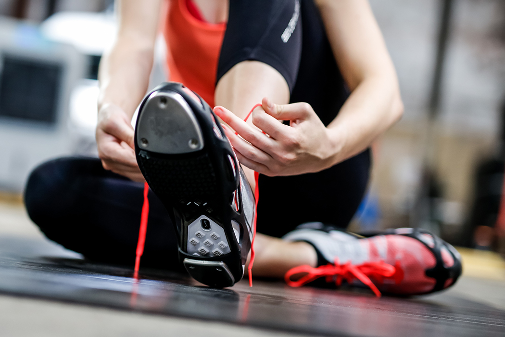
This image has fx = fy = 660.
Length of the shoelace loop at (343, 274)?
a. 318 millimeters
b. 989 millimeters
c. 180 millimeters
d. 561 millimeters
c
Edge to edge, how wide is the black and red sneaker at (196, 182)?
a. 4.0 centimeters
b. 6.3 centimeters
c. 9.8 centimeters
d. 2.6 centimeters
c
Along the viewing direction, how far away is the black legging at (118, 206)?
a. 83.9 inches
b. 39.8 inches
b
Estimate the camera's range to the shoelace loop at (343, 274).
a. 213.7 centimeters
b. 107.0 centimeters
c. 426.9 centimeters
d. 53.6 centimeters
b
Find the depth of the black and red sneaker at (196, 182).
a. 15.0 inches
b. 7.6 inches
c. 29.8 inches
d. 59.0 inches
c
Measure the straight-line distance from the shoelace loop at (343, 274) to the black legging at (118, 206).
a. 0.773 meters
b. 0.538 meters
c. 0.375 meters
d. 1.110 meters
c
